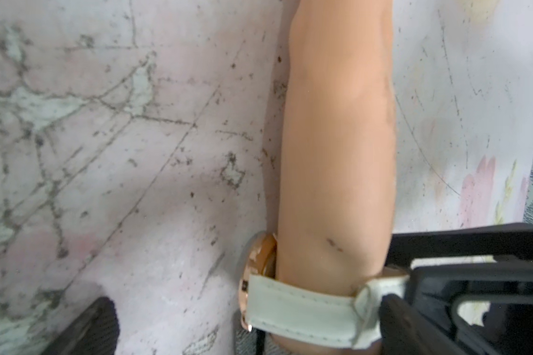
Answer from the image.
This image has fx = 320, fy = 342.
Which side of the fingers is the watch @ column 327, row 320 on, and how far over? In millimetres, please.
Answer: 23mm to the right.
